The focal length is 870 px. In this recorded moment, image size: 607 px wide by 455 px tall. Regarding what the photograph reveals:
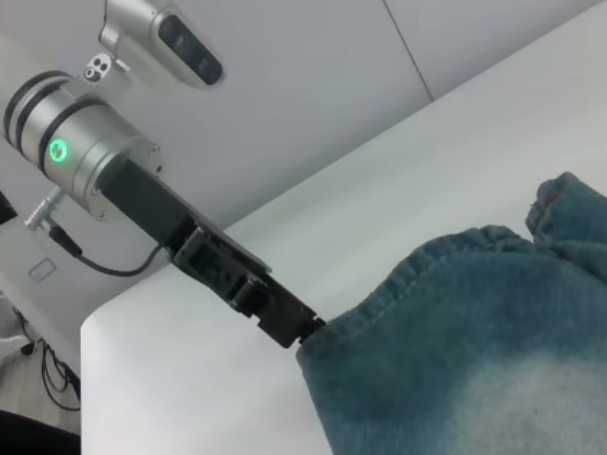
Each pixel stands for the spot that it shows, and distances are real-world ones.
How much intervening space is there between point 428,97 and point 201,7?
0.785 ft

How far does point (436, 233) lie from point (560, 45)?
30.2 centimetres

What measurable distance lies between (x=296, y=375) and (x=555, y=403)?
0.588 feet

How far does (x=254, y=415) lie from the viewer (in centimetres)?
49.9

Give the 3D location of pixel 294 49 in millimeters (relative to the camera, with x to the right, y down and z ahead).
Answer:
(-8, -163, 798)

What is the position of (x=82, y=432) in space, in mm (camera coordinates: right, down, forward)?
(-151, 141, 598)

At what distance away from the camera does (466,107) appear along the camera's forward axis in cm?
77.7

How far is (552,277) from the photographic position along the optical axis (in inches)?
16.87

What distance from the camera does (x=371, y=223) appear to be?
65.8 cm

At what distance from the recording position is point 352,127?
840 millimetres

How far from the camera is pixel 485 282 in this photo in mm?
447

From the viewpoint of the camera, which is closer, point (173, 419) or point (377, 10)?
point (173, 419)

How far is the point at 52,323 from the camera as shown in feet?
5.339

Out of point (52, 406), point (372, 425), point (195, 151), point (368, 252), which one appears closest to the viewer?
point (372, 425)

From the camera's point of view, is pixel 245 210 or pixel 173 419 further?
pixel 245 210

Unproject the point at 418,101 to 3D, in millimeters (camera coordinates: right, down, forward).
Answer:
(112, -122, 850)

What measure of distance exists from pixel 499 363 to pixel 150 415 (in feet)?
0.825

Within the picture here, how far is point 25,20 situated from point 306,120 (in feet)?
0.875

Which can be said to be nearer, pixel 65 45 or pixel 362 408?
pixel 362 408

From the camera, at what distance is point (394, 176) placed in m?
0.717

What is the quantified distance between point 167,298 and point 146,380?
132 mm

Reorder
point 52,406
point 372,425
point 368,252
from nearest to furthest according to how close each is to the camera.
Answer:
point 372,425 < point 368,252 < point 52,406

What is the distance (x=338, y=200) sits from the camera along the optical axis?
0.734 metres
